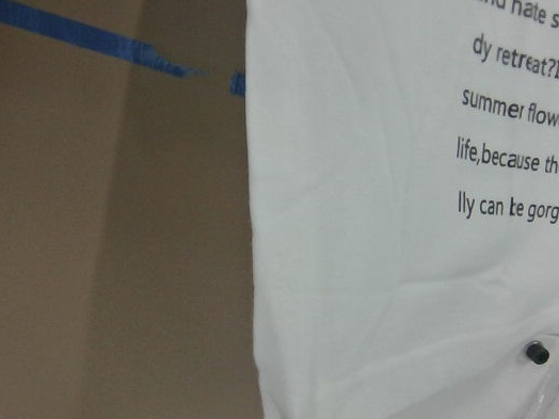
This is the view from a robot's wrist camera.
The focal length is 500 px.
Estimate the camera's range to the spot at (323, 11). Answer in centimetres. 18.7
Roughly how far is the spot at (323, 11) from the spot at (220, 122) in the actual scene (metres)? 0.075
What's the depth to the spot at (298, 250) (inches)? 7.3
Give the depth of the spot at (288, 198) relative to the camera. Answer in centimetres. 18.4
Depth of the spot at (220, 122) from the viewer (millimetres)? 237
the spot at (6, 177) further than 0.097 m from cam Yes.
